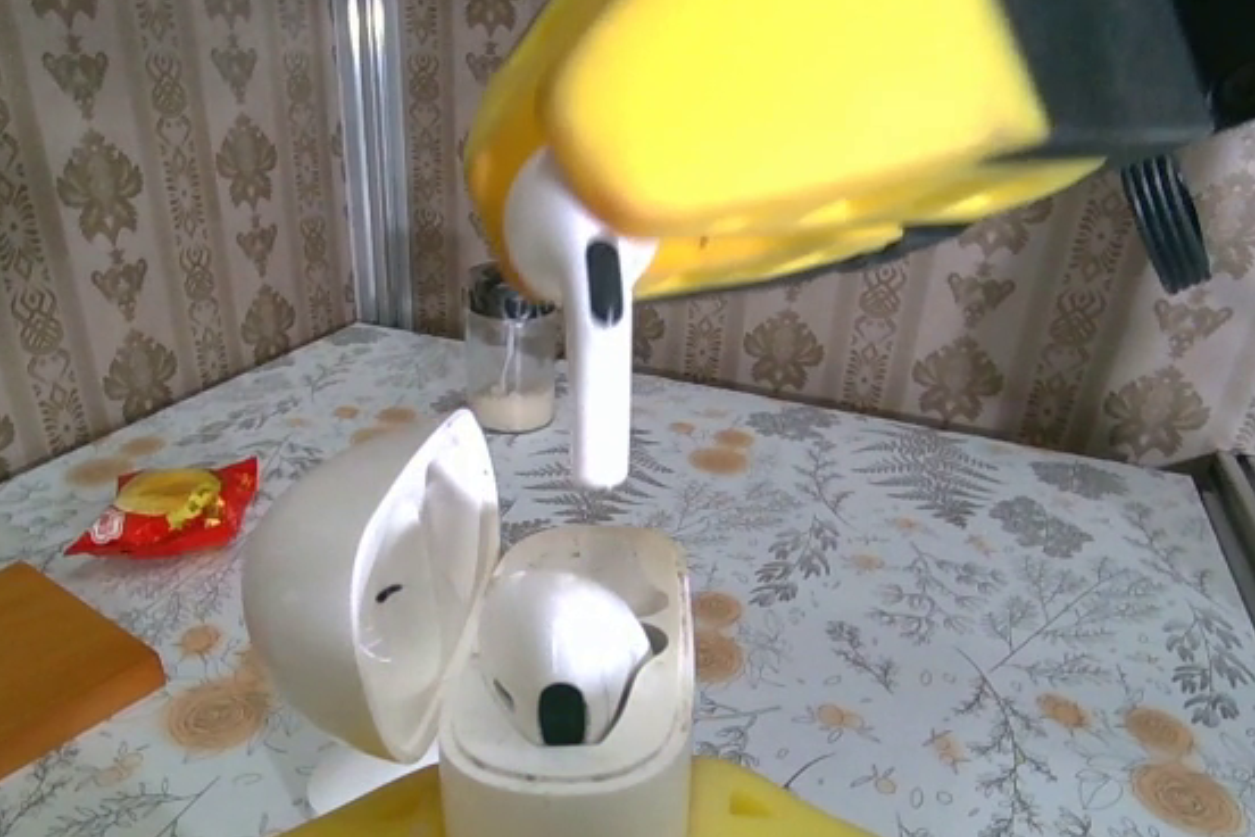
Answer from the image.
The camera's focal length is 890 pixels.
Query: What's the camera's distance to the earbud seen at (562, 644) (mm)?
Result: 66 mm.
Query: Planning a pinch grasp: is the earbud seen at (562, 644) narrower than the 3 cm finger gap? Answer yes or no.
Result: Yes.
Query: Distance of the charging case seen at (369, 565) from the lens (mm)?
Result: 67 mm.
